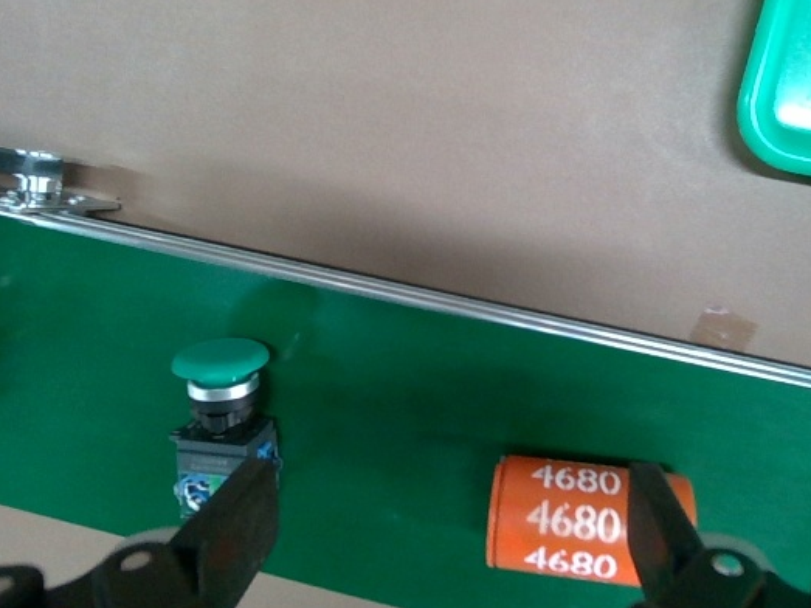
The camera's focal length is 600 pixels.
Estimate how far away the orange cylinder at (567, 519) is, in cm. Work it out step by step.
Actual span ≈ 4.4 cm
Edge pixels: (560, 575), (575, 463)
Span in pixels = √((575 - 560)² + (575 - 463)²) = 113 px
Distance = focal length · actual span / span in pixels = 600 · 4.4 / 113 = 23.4 cm
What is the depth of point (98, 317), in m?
0.284
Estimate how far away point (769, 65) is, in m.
0.276
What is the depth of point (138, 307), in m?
0.280
